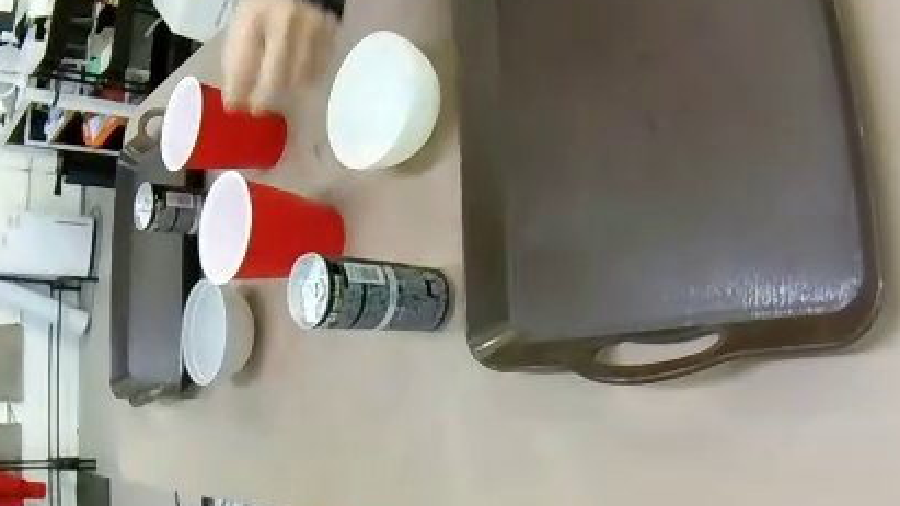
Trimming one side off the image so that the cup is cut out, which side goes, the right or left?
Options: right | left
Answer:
left
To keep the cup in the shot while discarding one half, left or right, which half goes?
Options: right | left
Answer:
right
